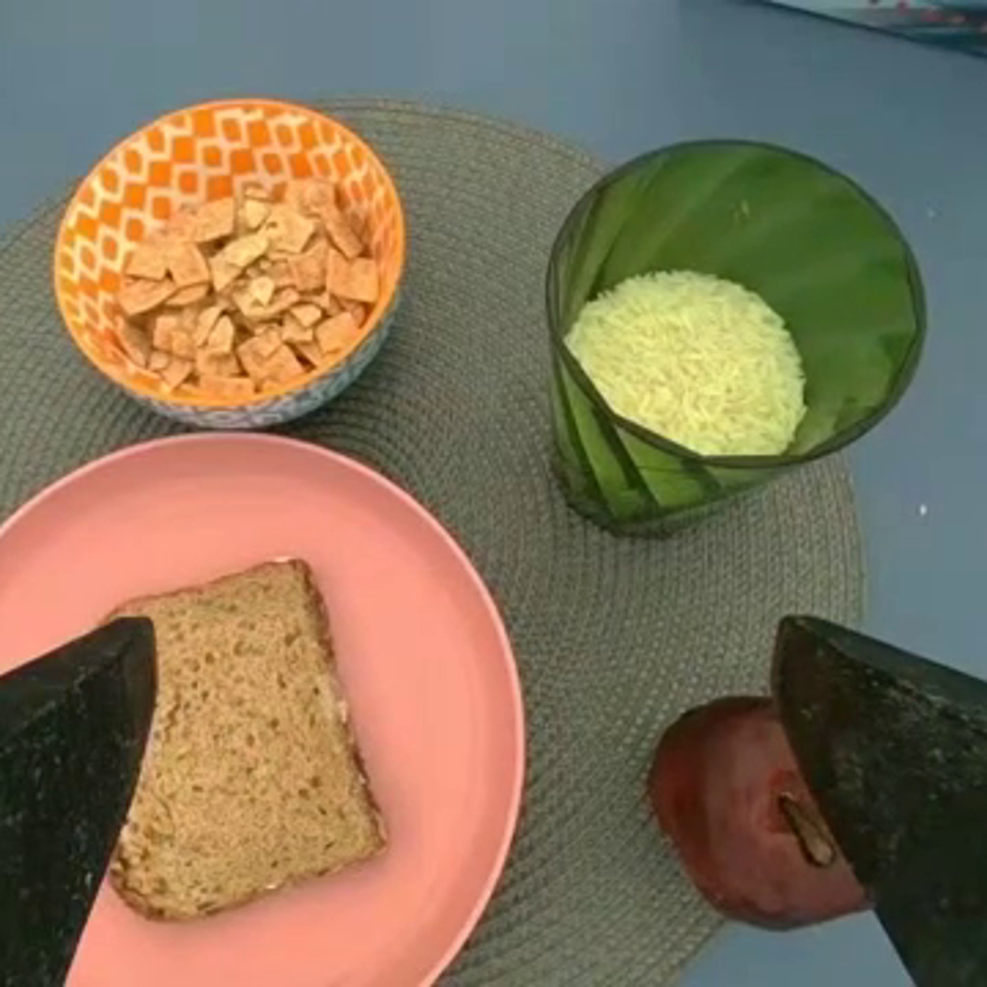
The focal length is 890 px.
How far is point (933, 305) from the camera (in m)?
0.329
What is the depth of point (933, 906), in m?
0.080
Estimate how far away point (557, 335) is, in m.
0.217
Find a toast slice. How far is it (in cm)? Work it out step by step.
Pixel: (253, 812)
Opposite edges: (177, 593), (258, 894)
Apparent span = sqrt((258 - 177)**2 + (894 - 593)**2) = 312 px
Real span ~ 9.9 cm
Depth = focal length * real span / apparent span = 890 * 9.9 / 312 = 28.2 cm
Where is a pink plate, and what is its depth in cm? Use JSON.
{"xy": [187, 508], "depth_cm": 31.1}
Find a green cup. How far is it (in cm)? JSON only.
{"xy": [730, 209], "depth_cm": 24.3}
